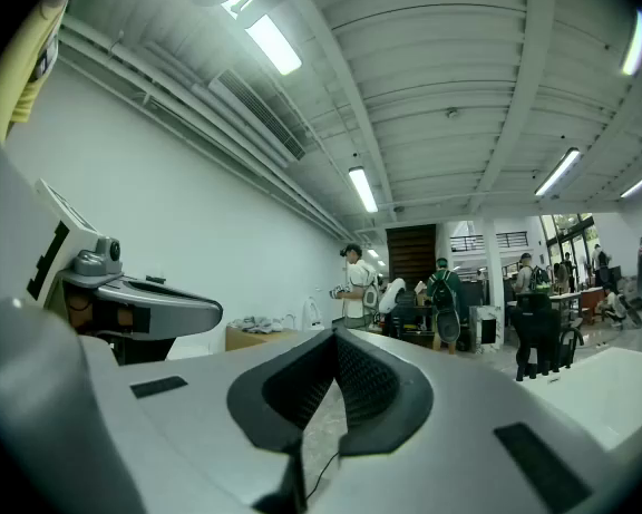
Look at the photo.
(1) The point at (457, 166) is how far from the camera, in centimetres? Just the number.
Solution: 183.5
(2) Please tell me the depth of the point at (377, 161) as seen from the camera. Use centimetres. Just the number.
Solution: 185.7
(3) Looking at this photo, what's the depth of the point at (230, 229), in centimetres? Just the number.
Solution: 191.6
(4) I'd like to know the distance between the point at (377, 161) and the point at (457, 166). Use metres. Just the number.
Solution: 1.312
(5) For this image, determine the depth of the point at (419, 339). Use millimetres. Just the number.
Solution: 2794
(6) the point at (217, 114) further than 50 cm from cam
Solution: yep
